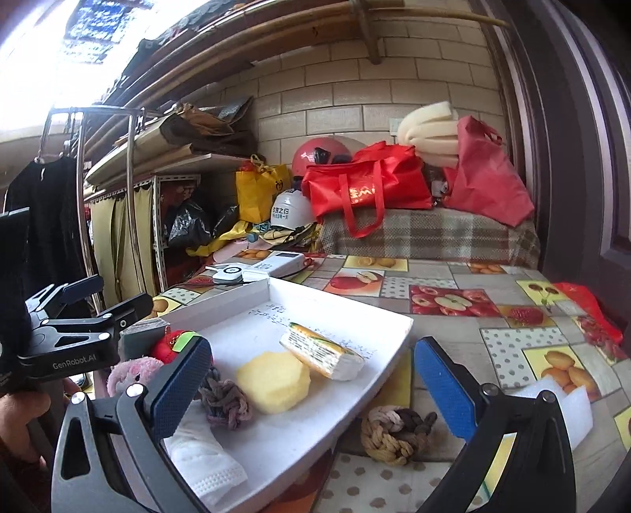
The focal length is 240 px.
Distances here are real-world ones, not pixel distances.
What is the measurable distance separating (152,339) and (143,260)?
3.346ft

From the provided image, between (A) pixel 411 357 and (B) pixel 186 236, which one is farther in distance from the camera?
(B) pixel 186 236

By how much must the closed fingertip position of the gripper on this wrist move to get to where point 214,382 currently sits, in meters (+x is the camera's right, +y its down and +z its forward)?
(-0.079, 0.055, 0.038)

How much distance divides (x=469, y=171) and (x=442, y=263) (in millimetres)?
299

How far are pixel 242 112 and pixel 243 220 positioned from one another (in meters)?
0.59

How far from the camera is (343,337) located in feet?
0.98

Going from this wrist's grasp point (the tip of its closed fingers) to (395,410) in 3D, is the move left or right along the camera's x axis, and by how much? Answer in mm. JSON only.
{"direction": "right", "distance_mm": 65}

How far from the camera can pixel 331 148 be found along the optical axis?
0.84m

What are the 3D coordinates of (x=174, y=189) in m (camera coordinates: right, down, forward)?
(-0.681, -0.384, 1.020)

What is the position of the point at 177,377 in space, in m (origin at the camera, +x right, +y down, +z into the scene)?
(-0.050, 0.040, 0.073)

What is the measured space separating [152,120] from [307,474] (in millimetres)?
1158

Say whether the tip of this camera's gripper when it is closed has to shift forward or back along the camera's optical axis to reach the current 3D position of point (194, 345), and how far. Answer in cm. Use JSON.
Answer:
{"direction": "back", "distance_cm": 3.8}

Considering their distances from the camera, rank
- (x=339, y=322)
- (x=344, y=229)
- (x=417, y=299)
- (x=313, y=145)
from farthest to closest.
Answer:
(x=313, y=145), (x=344, y=229), (x=417, y=299), (x=339, y=322)

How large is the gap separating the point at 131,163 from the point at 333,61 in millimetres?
1025

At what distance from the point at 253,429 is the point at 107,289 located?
1795 millimetres

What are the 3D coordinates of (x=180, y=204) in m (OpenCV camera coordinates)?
(-0.644, -0.307, 1.036)

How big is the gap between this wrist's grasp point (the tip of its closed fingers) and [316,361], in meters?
0.09

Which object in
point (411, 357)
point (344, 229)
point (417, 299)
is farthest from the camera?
point (344, 229)

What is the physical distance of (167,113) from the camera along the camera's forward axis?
708 mm

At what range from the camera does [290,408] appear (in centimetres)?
19.0

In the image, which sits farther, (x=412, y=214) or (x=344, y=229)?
(x=344, y=229)

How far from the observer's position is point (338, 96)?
93.4cm

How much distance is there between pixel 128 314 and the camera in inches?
5.29

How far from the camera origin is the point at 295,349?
22.4 cm

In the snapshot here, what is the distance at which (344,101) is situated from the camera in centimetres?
93.4

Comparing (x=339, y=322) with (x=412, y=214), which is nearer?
(x=339, y=322)

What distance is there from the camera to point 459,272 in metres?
0.50
